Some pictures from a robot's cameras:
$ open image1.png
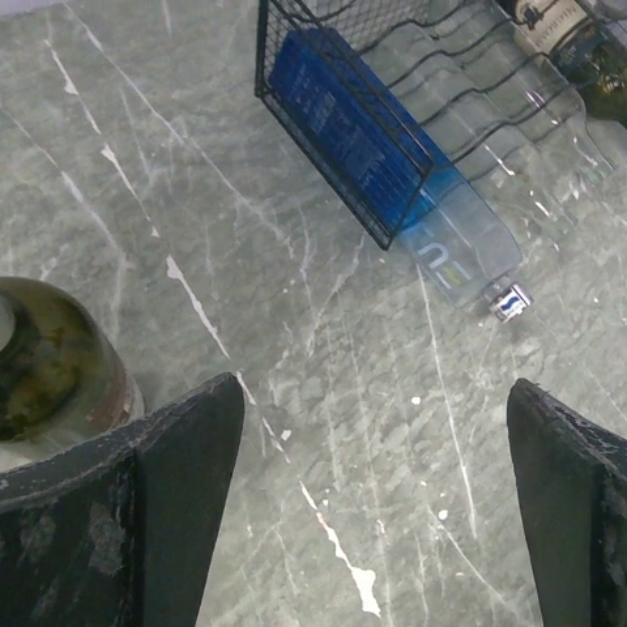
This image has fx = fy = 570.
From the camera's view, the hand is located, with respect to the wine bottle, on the right.
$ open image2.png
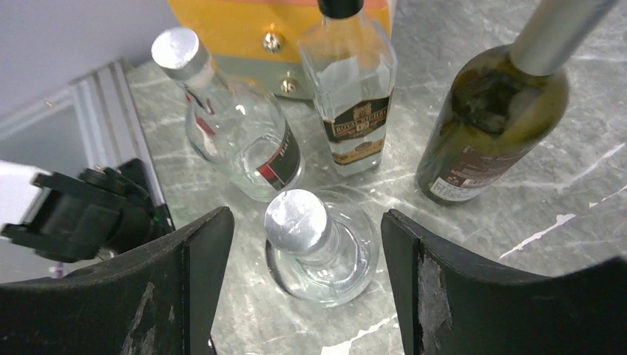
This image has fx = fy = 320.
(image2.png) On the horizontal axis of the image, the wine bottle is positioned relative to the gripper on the right.
